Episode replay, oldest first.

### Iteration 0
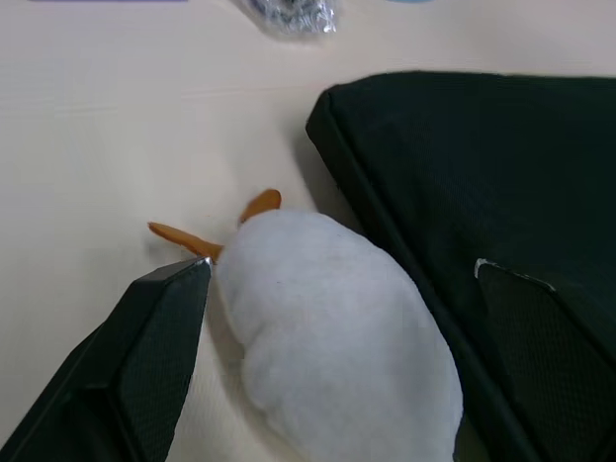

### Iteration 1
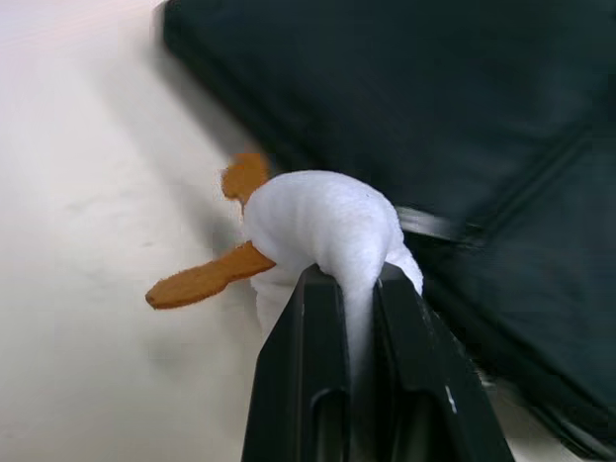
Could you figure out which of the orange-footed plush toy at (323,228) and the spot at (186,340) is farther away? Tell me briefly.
The spot at (186,340) is more distant.

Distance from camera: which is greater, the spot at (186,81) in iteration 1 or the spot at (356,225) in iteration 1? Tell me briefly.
The spot at (186,81) in iteration 1 is the farther one.

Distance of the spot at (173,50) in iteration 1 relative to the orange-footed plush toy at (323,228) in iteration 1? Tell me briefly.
I get 17.2 centimeters.

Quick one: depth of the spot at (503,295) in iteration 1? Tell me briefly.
The depth is 13.0 centimeters.

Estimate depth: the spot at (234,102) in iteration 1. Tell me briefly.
Depth: 18.2 centimeters.

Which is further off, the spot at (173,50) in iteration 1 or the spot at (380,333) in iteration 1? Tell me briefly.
The spot at (173,50) in iteration 1.

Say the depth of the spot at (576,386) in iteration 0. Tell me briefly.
6.5 centimeters, roughly.

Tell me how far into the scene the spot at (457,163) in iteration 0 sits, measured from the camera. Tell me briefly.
The depth is 16.6 centimeters.

